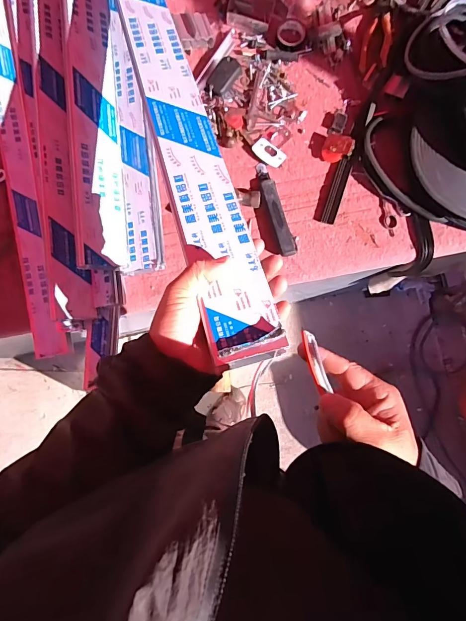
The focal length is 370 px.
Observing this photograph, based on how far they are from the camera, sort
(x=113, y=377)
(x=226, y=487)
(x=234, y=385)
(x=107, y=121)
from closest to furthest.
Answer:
(x=226, y=487), (x=113, y=377), (x=107, y=121), (x=234, y=385)

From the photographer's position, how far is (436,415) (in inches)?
52.67

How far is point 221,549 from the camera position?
142 millimetres

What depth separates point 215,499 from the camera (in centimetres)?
15.8

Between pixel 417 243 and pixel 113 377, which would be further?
pixel 417 243

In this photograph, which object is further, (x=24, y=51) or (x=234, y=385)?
(x=234, y=385)

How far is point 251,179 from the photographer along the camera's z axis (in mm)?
641

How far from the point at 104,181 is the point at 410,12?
61.5 cm

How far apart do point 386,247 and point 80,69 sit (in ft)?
1.830

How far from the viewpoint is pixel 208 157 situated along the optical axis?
15.20 inches

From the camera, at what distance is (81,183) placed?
519 millimetres

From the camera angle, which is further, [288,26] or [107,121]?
[288,26]

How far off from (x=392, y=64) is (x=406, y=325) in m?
0.921

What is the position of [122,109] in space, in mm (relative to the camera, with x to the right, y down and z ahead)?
(-174, -319, 582)

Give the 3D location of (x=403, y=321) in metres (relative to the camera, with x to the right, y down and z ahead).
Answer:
(0.623, 0.039, 1.342)

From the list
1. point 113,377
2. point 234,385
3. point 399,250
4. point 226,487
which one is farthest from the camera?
point 234,385

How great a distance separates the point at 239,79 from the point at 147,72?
0.277m

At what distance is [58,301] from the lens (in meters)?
0.543

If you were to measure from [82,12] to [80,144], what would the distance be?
0.720 ft

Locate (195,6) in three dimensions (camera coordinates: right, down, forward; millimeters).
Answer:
(-67, -548, 663)

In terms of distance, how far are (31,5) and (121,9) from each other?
244 mm

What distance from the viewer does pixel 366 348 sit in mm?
1343

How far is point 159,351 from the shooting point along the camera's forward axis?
1.021ft
